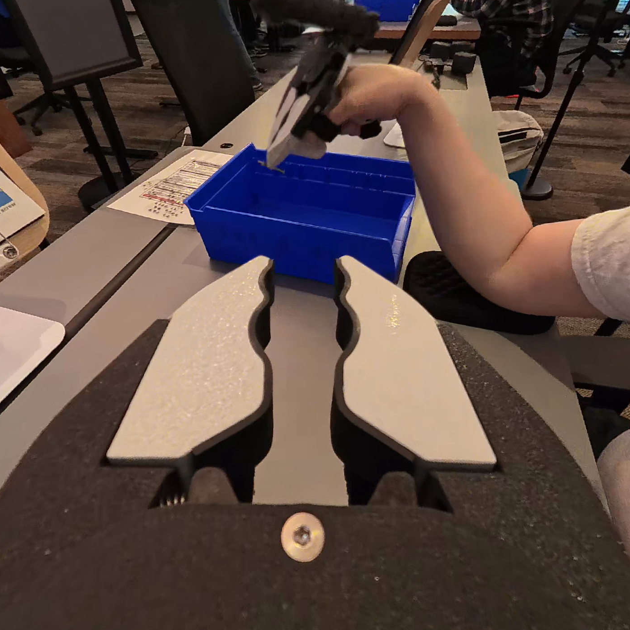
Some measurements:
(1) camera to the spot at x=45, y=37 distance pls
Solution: Approximately 0.670 m.
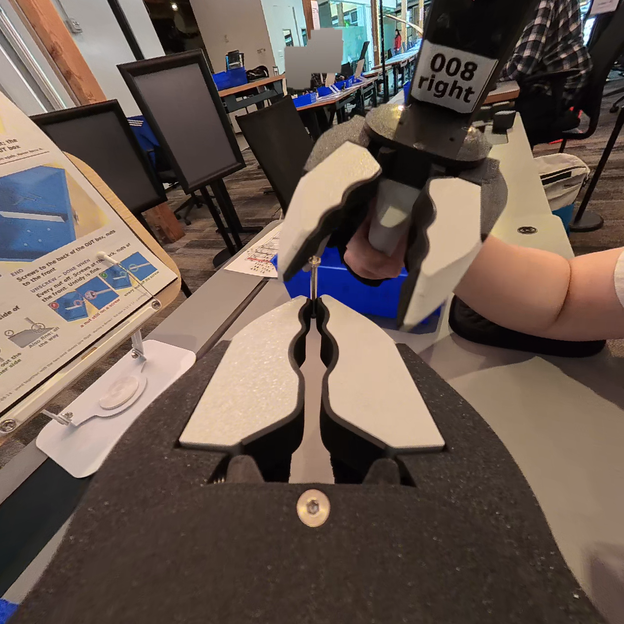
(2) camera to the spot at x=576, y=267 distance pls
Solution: Approximately 0.319 m.
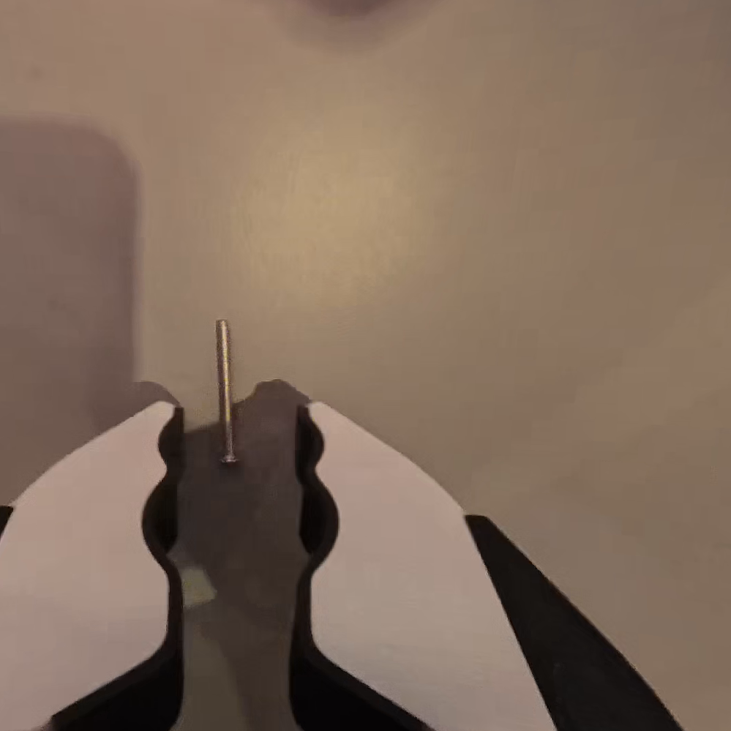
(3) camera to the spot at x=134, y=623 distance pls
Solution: Approximately 0.066 m.
